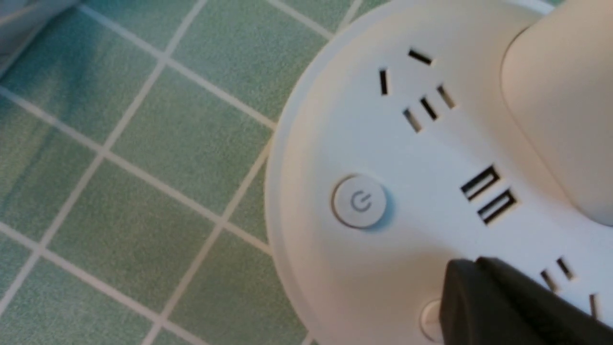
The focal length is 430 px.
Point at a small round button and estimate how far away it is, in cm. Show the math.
Pixel: (358, 198)
Endpoints: (332, 201), (386, 201)
Size in the image = 386 − 332 = 54 px
True size ≈ 1.6 cm
Depth = focal length × true size / size in the image = 430 × 1.6 / 54 = 12.7 cm
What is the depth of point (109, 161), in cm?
14.9
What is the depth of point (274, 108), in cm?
15.5
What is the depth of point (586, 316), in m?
0.09
